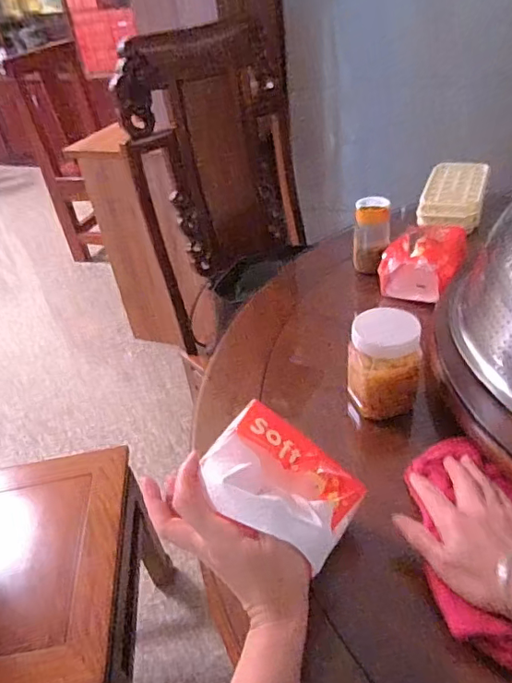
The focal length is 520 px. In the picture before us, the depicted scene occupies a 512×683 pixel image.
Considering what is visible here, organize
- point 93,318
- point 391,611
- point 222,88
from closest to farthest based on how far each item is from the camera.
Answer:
point 391,611 → point 222,88 → point 93,318

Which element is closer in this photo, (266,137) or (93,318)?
(266,137)

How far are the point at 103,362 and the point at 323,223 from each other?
115.8 cm

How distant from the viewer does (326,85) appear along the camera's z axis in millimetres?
2270

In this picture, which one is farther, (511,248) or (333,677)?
(511,248)

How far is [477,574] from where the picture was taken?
0.36 metres

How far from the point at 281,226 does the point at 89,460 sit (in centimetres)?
74.6

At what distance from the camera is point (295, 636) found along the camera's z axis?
1.126 ft

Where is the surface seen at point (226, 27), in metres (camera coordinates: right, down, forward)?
(-0.057, -0.616, 1.106)

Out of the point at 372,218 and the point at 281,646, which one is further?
the point at 372,218

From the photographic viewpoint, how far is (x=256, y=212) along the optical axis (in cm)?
129.9

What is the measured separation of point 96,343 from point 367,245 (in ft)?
5.25

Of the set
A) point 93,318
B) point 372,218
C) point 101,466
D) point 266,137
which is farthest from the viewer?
point 93,318

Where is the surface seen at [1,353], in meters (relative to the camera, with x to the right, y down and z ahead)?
(-1.082, 0.061, 2.239)

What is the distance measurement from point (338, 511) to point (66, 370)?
5.967 ft

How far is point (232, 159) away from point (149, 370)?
1030 millimetres

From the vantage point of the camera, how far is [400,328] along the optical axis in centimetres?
52.5

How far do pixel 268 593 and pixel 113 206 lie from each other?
1697mm

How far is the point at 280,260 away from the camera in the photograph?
1372mm

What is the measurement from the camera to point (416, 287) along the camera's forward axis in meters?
0.74

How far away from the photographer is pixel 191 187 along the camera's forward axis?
1.18 meters

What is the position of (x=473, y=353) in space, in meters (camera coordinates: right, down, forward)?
(0.240, 0.014, 0.564)

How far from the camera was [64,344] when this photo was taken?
2.22m
